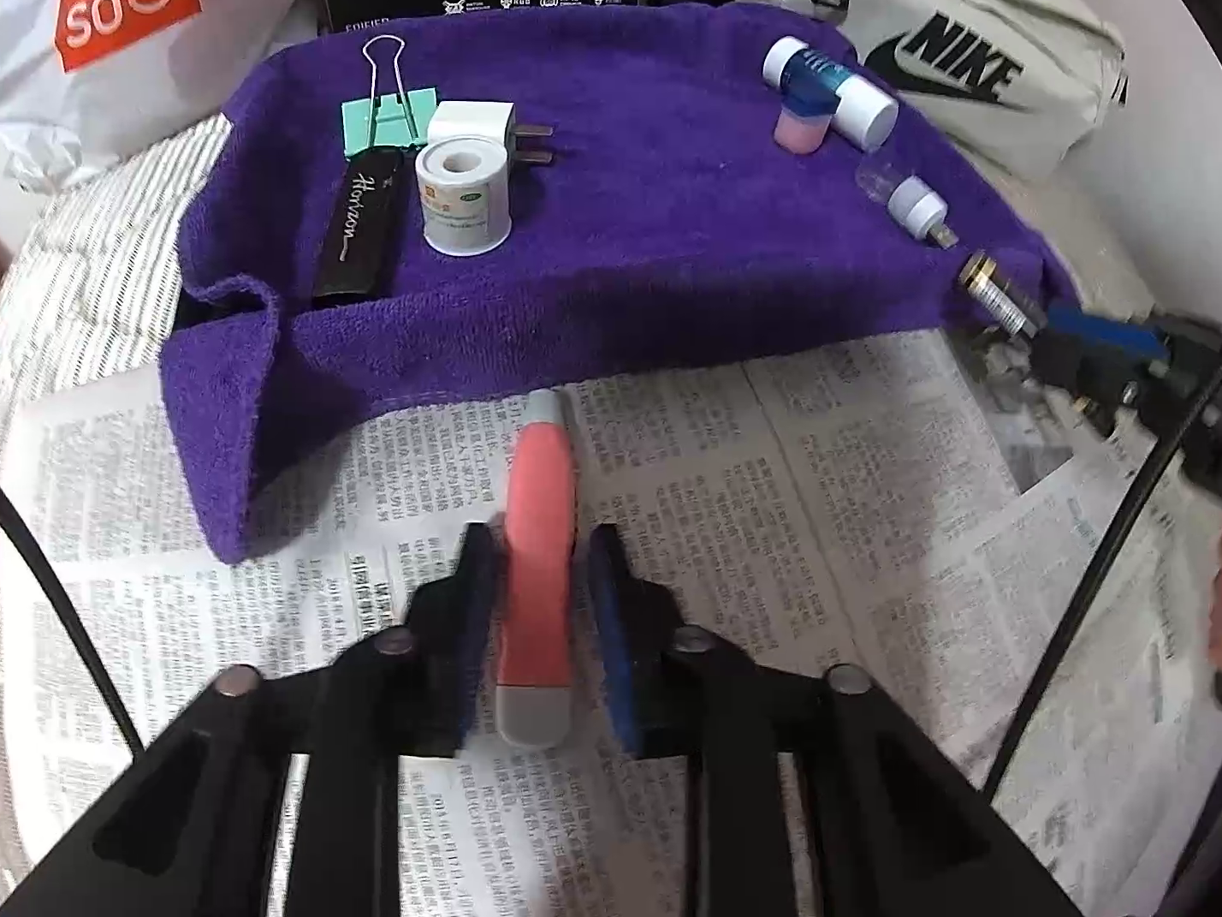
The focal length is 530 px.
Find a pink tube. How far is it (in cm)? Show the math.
Location: (541, 550)
Endpoints: (506, 567), (572, 570)
Apparent size = sqrt((572 - 506)^2 + (570 - 567)^2) = 66 px
Actual size: about 1.5 cm
Depth = focal length * actual size / apparent size = 530 * 1.5 / 66 = 12.0 cm
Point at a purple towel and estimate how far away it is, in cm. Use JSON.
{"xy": [635, 224], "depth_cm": 17.7}
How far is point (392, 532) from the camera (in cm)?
12.8
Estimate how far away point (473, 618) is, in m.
0.091
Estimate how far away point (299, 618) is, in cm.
11.5
